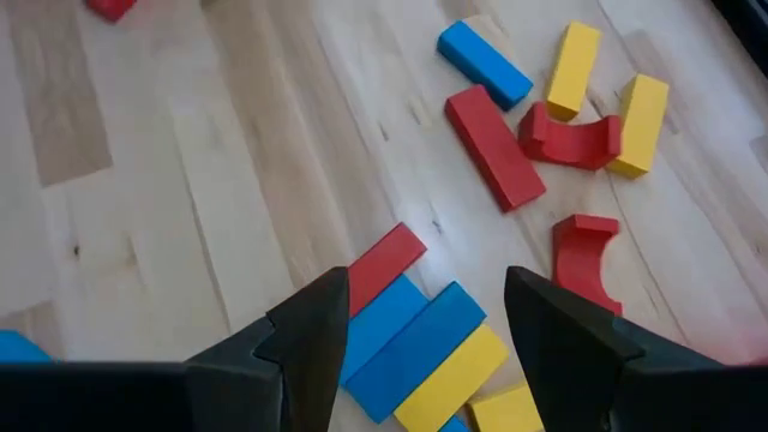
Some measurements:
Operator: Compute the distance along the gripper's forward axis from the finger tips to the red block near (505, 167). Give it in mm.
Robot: ~163 millimeters
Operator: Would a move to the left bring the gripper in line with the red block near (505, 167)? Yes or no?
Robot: no
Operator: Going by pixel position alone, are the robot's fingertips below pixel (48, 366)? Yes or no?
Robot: no
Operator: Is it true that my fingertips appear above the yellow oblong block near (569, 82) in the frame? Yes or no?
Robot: no
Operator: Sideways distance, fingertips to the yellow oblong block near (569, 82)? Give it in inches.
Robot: 4.7 inches to the right
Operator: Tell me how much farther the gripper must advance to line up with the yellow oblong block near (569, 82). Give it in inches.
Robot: ~8.0 inches
